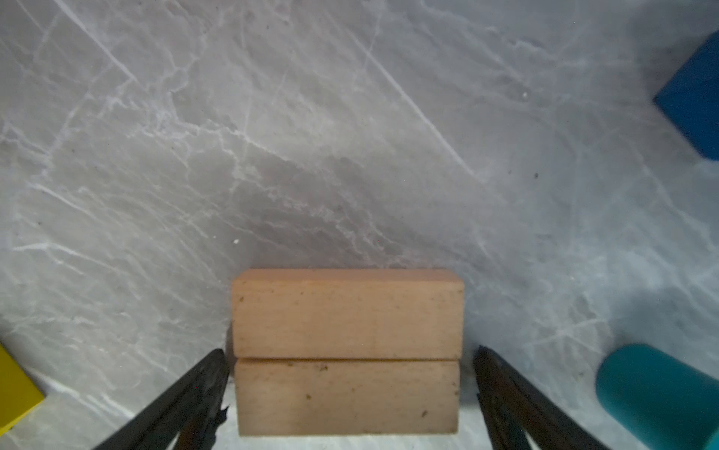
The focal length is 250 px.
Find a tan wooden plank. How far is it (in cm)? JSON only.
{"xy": [296, 397], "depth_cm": 8.4}
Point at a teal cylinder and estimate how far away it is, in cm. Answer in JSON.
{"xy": [635, 388], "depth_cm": 8.7}
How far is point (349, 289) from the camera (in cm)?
8.1
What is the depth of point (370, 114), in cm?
9.0
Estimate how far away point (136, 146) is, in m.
0.09
